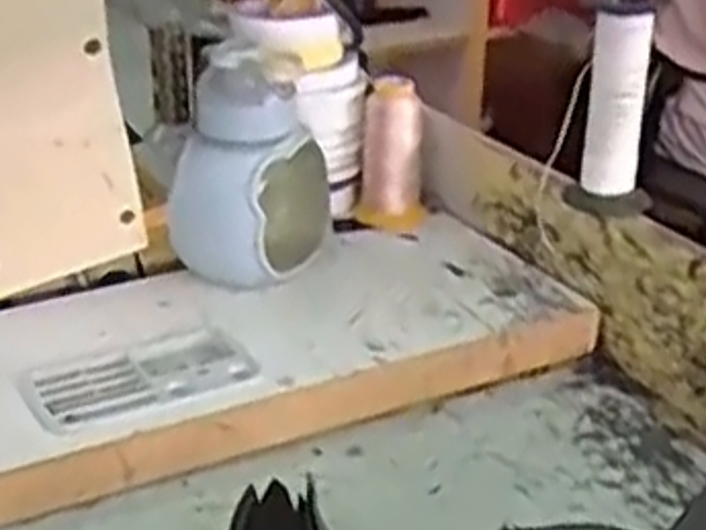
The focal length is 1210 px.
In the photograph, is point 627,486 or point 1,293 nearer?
point 627,486

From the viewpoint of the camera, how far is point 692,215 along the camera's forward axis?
1.899m

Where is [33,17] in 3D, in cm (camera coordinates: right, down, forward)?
(-21.9, -17.0, 82.7)

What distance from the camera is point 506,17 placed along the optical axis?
8.274 ft

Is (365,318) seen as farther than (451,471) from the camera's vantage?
Yes

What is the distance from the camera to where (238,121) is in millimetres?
885

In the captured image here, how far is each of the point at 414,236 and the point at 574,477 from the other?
28.6 centimetres

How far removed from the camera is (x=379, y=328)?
0.863 meters

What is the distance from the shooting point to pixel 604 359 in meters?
0.904

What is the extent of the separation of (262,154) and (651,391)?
0.325m

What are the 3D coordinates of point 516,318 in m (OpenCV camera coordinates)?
(0.117, 0.038, 0.875)

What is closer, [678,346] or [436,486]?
[436,486]

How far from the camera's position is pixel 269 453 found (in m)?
0.771

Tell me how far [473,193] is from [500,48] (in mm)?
1558

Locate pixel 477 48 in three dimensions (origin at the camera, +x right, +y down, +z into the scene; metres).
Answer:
(0.257, -0.447, 2.531)

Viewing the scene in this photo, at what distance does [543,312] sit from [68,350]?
339 mm

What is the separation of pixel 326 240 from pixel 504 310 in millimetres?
178

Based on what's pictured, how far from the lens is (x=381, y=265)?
94.7 cm

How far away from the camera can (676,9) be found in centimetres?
192.8

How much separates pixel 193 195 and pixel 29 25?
0.172 metres

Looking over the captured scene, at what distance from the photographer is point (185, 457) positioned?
2.464 feet
